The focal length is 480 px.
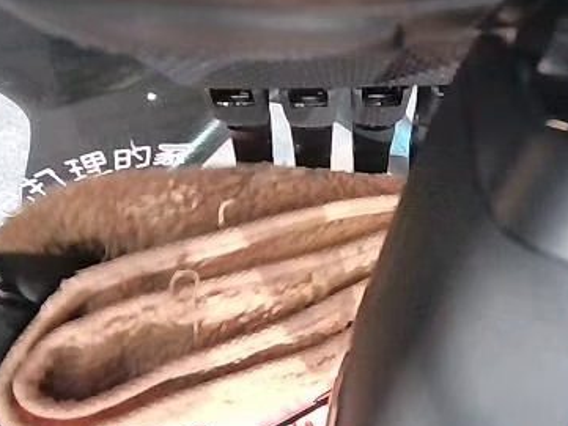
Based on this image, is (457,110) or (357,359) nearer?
(457,110)

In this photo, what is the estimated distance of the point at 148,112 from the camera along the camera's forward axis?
400 millimetres

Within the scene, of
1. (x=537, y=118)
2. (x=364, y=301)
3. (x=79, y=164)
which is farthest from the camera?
(x=79, y=164)

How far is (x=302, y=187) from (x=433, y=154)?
6.1cm

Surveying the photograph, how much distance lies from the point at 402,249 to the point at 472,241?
0.54 inches

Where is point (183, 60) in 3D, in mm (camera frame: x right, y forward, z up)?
(-15, 76, 24)

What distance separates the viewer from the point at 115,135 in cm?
40.0

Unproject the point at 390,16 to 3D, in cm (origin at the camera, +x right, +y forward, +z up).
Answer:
(1.4, 6.0, 2.5)

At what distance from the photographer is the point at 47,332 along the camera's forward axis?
11.8 cm

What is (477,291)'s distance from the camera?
64 mm

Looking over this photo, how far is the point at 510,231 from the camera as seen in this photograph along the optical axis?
58 millimetres

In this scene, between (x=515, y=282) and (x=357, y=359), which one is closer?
(x=515, y=282)

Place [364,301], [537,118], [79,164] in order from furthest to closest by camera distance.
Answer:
[79,164]
[364,301]
[537,118]

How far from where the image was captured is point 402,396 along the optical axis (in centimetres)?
7.9

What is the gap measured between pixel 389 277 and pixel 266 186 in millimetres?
53

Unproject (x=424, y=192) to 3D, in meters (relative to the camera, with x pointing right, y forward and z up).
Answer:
(0.021, 0.068, 0.003)

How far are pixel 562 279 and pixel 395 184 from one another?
0.228 feet

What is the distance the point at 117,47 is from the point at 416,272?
2.19 inches

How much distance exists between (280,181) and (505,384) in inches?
2.87

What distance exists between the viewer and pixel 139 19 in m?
0.07

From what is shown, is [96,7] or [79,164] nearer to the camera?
[96,7]

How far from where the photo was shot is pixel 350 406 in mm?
86

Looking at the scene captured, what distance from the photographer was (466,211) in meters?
0.06
